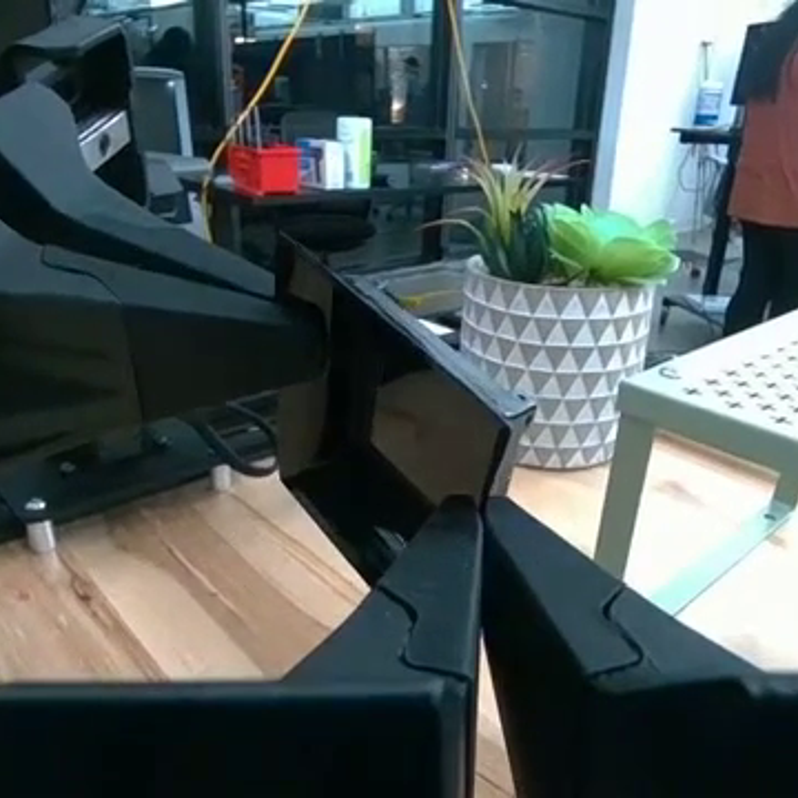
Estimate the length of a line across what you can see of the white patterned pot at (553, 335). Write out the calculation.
Physical span: about 12.1 cm
Edges: (533, 464), (560, 286)
Span in the image = sqrt((560 - 533)^2 + (464 - 286)^2) = 180 px
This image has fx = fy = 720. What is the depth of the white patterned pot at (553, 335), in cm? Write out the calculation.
Depth = focal length * physical span / span in the image = 720 * 12.1 / 180 = 48.4 cm
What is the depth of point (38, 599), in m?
0.34
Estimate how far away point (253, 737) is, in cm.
3.5
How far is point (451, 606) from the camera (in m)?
0.07
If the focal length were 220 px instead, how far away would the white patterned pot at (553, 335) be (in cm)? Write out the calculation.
Depth = focal length * physical span / span in the image = 220 * 12.1 / 180 = 14.8 cm
